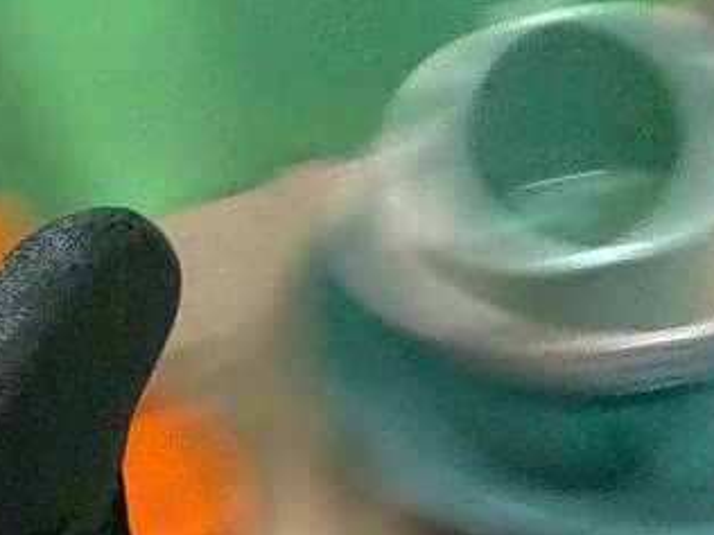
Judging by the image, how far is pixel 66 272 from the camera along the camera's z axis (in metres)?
0.082

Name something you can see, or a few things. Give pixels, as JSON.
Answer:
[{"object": "pale teal cup", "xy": [572, 102]}]

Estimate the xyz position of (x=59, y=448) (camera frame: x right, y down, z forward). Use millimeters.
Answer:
(-23, 14, 74)

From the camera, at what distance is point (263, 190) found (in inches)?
18.18

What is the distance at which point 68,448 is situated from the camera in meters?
0.076

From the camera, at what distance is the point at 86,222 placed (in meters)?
0.091

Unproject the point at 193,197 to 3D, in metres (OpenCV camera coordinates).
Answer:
(-0.081, -0.035, 0.457)

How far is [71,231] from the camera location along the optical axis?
0.290 ft

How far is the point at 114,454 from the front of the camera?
87mm

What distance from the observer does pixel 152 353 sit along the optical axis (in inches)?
3.78

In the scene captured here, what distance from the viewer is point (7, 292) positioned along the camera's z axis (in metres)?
0.078
